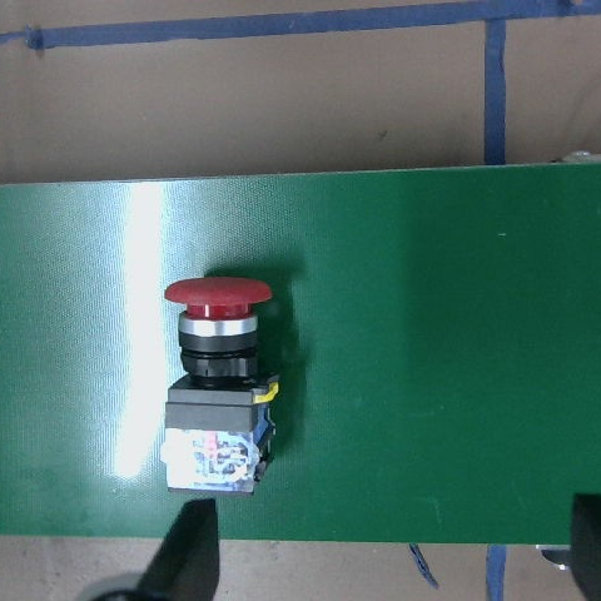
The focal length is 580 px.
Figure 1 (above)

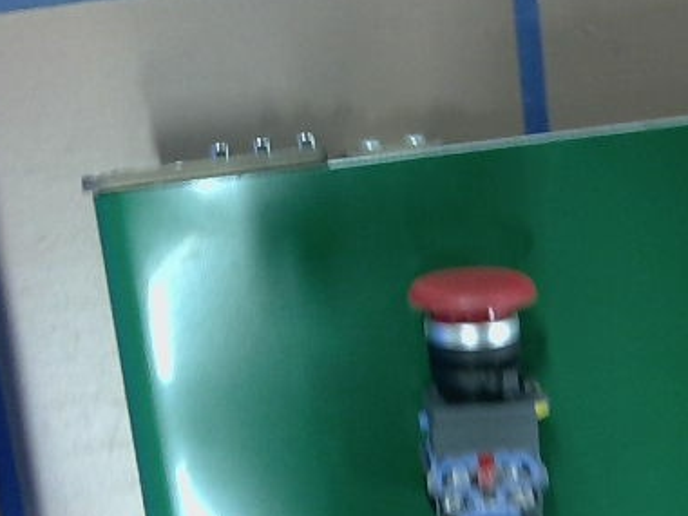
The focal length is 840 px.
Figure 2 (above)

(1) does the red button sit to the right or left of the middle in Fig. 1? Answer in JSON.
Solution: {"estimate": "left"}
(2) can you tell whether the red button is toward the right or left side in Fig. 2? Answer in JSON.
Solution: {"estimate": "right"}
